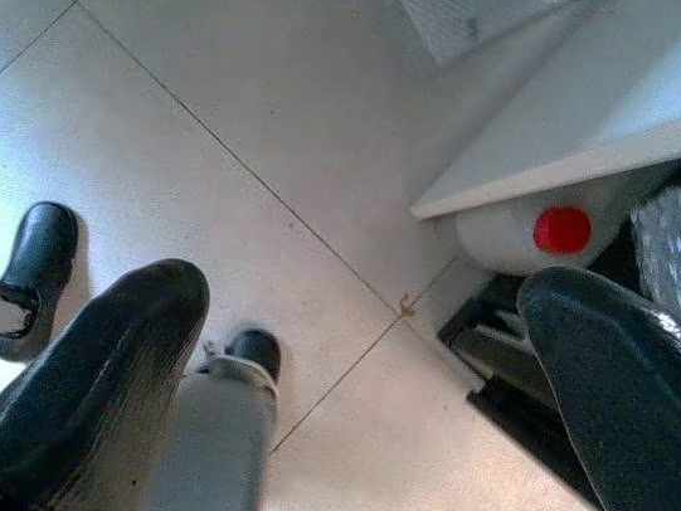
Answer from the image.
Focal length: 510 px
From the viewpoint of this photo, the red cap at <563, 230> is 17 inches away.
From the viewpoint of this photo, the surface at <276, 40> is 24 inches away.
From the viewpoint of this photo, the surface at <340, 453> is 26 inches away.
